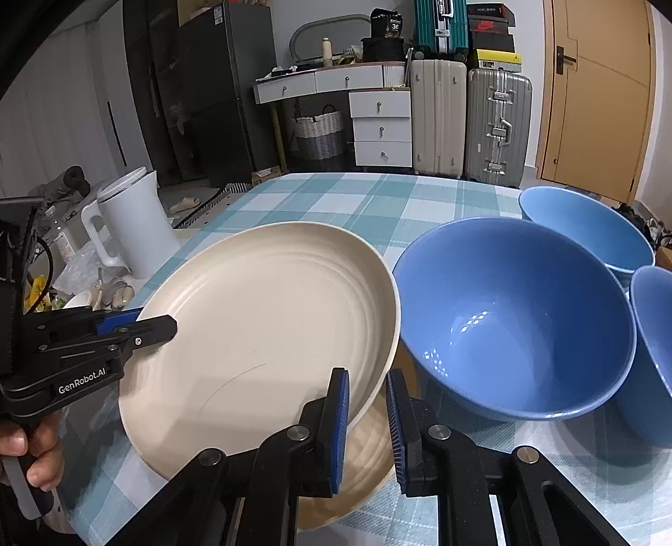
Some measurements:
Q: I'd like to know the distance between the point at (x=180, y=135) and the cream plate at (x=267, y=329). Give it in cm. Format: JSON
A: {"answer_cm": 280.9}
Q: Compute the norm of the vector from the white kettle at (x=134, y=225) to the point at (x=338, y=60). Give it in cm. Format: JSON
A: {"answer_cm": 171.2}
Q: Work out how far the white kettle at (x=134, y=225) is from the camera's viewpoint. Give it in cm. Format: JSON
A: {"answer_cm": 49.4}
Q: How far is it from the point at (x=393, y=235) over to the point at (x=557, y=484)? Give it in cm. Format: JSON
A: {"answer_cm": 37.9}
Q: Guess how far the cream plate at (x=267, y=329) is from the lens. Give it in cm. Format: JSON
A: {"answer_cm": 17.3}
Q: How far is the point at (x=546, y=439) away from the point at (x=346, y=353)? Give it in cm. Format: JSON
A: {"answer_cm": 17.8}
